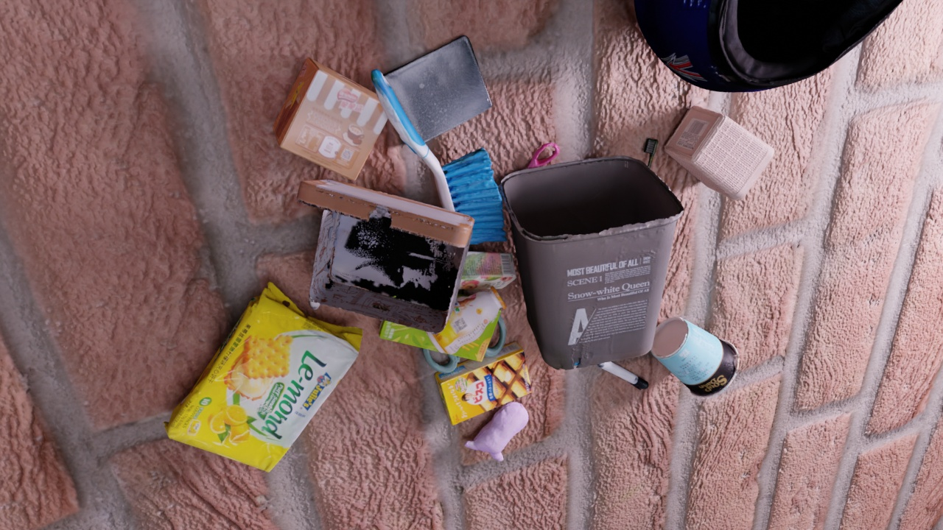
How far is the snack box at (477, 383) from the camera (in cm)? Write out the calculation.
Edges: (443, 399), (526, 365)
Actual span parallel to the image plane ≈ 13.9 cm
Span in pixels = √((526 − 443)² + (399 − 365)²) = 90 px
Focal length ≈ 680 px
Depth = focal length × actual span ÷ span in pixels = 680 × 13.9 ÷ 90 = 105.0 cm
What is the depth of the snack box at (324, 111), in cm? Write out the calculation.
Edges: (286, 98), (375, 143)
Actual span parallel to the image plane ≈ 11.3 cm
Span in pixels = √((375 − 286)² + (143 − 98)²) = 100 px
Depth = focal length × actual span ÷ span in pixels = 680 × 11.3 ÷ 100 = 76.8 cm
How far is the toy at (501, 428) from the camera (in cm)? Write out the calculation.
Edges: (520, 403), (474, 450)
Actual span parallel to the image plane ≈ 10.7 cm
Span in pixels = √((520 − 474)² + (450 − 403)²) = 66 px
Depth = focal length × actual span ÷ span in pixels = 680 × 10.7 ÷ 66 = 110.2 cm
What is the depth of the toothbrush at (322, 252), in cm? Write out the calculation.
Edges: (330, 210), (315, 309)
Actual span parallel to the image plane ≈ 12.8 cm
Span in pixels = √((330 − 315)² + (309 − 210)²) = 100 px
Depth = focal length × actual span ÷ span in pixels = 680 × 12.8 ÷ 100 = 87.0 cm
